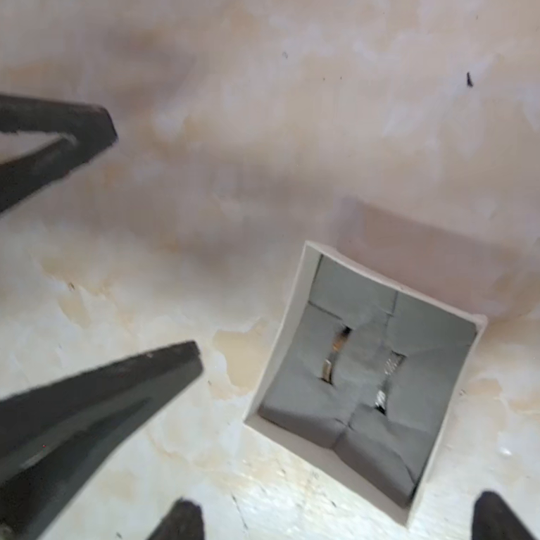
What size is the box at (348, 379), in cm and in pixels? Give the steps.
Physical size ≈ 8.0 cm
Edges: (272, 350), (446, 416)
Size in pixels = sqrt((446 - 272)^2 + (416 - 350)^2) = 186 px
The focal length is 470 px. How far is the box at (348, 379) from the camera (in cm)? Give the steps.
Depth = focal length * physical size / size in pixels = 470 * 8.0 / 186 = 20.2 cm
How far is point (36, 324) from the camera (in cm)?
27.2
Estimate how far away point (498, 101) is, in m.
0.193
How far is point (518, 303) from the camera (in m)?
0.185
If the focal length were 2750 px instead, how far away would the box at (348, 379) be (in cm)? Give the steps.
Depth = focal length * physical size / size in pixels = 2750 * 8.0 / 186 = 118.3 cm
